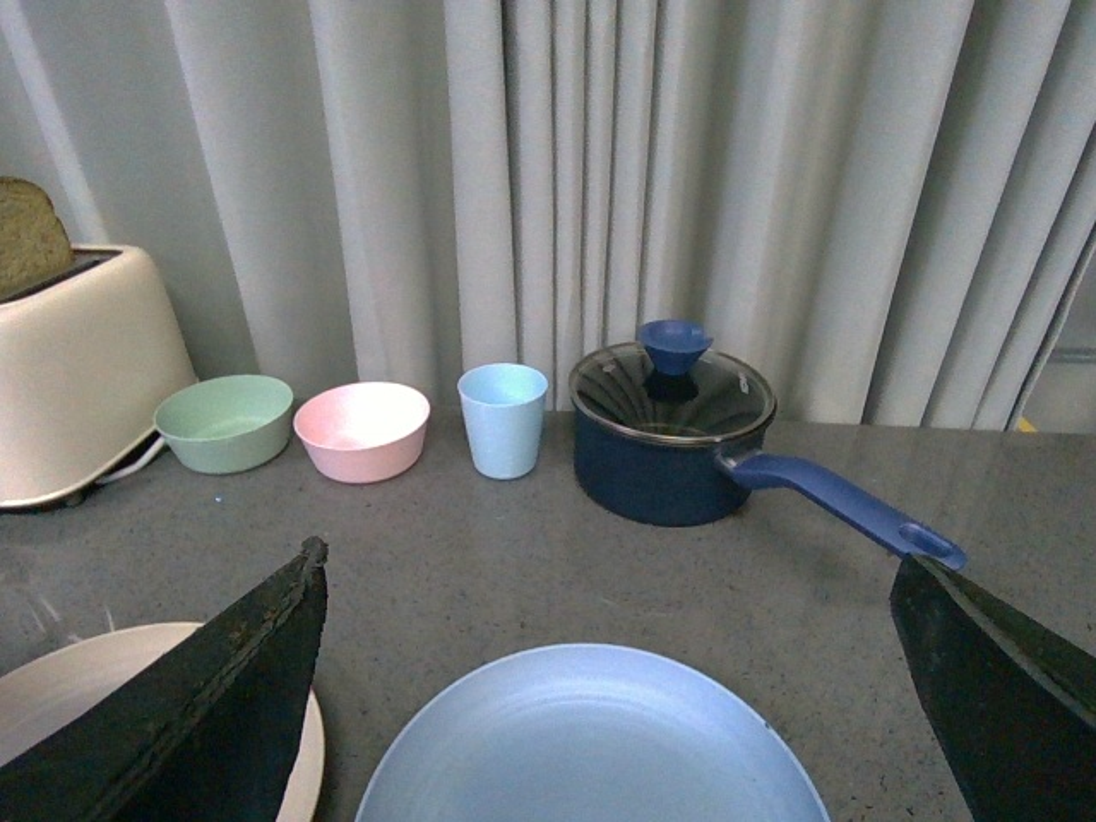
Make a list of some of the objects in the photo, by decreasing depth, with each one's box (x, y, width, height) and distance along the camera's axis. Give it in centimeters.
- green bowl: [154, 375, 139, 99]; 64.1 cm
- pink bowl: [295, 382, 135, 101]; 63.6 cm
- light blue cup: [457, 363, 91, 117]; 61.3 cm
- gray curtain: [0, 0, 1096, 428]; 56.2 cm
- cream toaster: [0, 247, 195, 262]; 54.3 cm
- bread slice: [0, 176, 74, 125]; 53.7 cm
- dark blue saucepan: [570, 342, 396, 228]; 49.4 cm
- beige plate: [0, 623, 325, 199]; 37.2 cm

